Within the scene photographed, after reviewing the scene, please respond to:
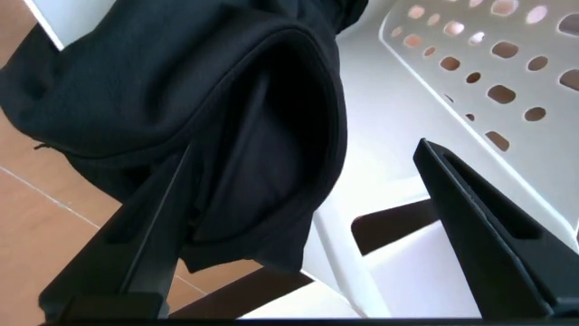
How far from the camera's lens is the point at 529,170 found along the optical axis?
226mm

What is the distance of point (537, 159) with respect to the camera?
0.739 ft

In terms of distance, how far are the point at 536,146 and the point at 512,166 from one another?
0.072 feet

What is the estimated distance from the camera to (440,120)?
0.299 m

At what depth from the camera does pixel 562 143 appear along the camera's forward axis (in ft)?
0.715

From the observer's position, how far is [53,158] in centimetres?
46.1

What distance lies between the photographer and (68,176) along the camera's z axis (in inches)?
19.21

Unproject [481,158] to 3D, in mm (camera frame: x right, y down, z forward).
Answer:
(168, -4, 255)

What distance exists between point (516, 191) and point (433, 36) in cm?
21.1

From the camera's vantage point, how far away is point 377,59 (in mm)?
393

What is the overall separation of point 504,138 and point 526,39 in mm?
98

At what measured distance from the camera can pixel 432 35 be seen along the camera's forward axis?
1.149 feet

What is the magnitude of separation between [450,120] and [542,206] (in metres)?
0.114

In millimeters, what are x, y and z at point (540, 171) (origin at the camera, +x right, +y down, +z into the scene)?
(190, 7, 221)

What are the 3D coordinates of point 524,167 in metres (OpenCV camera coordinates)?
(0.185, 0.004, 0.230)

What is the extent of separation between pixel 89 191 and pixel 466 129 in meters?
0.583

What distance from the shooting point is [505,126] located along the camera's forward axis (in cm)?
25.3

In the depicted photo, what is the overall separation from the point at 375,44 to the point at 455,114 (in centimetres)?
17.0
